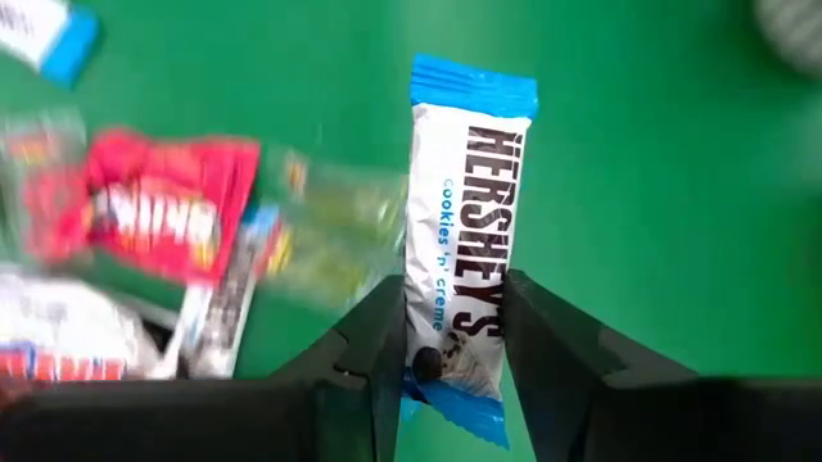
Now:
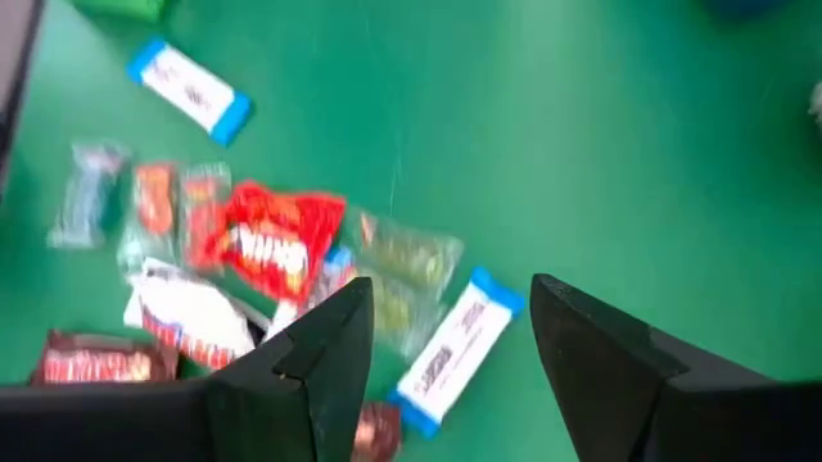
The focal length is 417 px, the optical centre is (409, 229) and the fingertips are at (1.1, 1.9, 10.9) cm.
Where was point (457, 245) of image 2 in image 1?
[408, 183]
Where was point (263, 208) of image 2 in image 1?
[143, 164]
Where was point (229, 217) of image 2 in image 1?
[90, 182]
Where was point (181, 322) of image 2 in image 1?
[33, 340]
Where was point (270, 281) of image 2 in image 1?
[167, 260]
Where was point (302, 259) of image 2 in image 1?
[211, 225]
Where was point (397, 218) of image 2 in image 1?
[331, 157]
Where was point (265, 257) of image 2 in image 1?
[154, 229]
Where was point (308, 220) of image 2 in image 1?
[213, 172]
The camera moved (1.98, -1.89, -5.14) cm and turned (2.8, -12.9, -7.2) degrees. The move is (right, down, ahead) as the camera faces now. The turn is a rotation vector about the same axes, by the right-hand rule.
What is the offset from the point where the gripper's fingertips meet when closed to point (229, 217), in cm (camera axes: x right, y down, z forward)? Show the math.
Same point in image 1: (90, 182)
Lens distortion: small
With the camera's turn undone = (90, 182) rotated by (-2.8, 12.9, 7.2) degrees = (226, 178)
Shift in y = 178 - 217 = -39 px
Pixels from centre = 178 - 229 = -51 px
Depth = (focal length * move down - pixels from centre * move ahead) / shift = (417 * (-1.89) - (-51) * (-5.14)) / (-39) = (-788.13 - 262.14) / (-39) = -1050.27 / (-39) = 26.9 cm
Right of the camera = (x - centre x) * depth / focal length = (229 - 409) * 26.9 / 417 = -11.6 cm
Down from the camera = (y - centre y) * depth / focal length = (217 - 229) * 26.9 / 417 = -0.8 cm
From the fingertips = (right, down, depth) - fingertips = (-11.6, -0.8, 26.9) - (1.1, 1.9, 10.9) = (-12.7, -2.7, 16.0) cm
Would the fingertips close on that exact spot? no
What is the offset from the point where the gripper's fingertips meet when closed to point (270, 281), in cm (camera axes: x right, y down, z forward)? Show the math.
Same point in image 1: (167, 260)
Lens distortion: small
With the camera's turn undone = (167, 260) rotated by (-2.8, 12.9, 7.2) degrees = (276, 254)
Shift in y = 254 - 281 = -27 px
Pixels from centre = 254 - 229 = 25 px
Depth = (focal length * move down - pixels from centre * move ahead) / shift = (417 * (-1.89) - 25 * (-5.14)) / (-27) = (-788.13 - (-128.5)) / (-27) = -659.63 / (-27) = 24.4 cm
Right of the camera = (x - centre x) * depth / focal length = (270 - 409) * 24.4 / 417 = -8.1 cm
Down from the camera = (y - centre y) * depth / focal length = (281 - 229) * 24.4 / 417 = 3.0 cm
From the fingertips = (right, down, depth) - fingertips = (-8.1, 3.0, 24.4) - (1.1, 1.9, 10.9) = (-9.2, 1.1, 13.5) cm
Would the fingertips close on that exact spot? no
